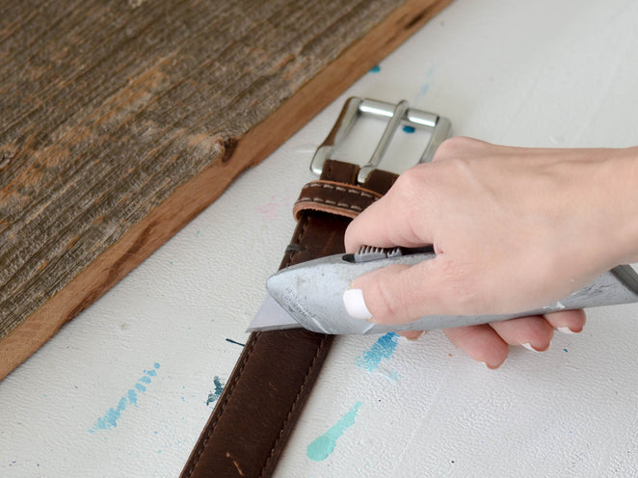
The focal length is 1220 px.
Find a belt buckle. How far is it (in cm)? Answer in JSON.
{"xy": [393, 124], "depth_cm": 49.3}
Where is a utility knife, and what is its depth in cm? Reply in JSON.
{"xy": [335, 277], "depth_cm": 42.2}
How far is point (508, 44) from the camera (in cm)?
53.7
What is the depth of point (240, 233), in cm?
48.3
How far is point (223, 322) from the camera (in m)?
0.461
